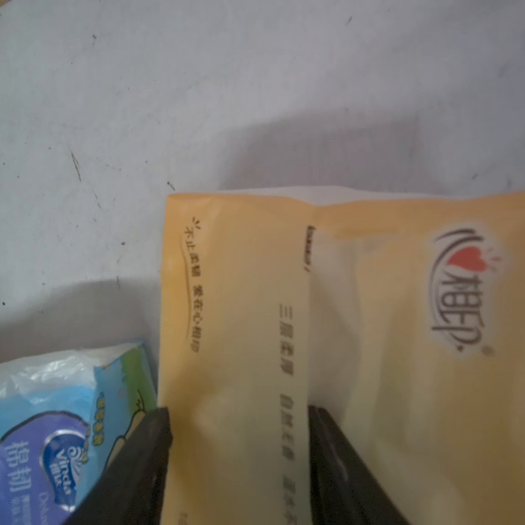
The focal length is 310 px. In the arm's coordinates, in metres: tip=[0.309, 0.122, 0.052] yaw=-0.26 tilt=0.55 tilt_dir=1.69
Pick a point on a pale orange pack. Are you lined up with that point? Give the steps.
Pale orange pack: pixel (427, 356)
Going straight down, the gripper lands at: (241, 426)
Gap right in the picture ≈ 0.052 m
Gap up in the picture ≈ 0.024 m
Picture right, in the arm's axes = (cos(yaw), sin(yaw)) = (cos(-0.26), sin(-0.26)) = (0.966, -0.257)
Picture up, in the arm's axes = (-sin(yaw), cos(yaw)) = (0.257, 0.966)
Move = gap right × picture right + gap up × picture up = 0.052 × (0.966, -0.257) + 0.024 × (0.257, 0.966) = (0.056, 0.010) m
Target = tip + move = (0.309, 0.122) + (0.056, 0.010) = (0.365, 0.132) m
Length of the move = √(0.056² + 0.010²) = 0.057 m
Lined up (within 0.02 m)? 0.057 ≥ 0.02, so no
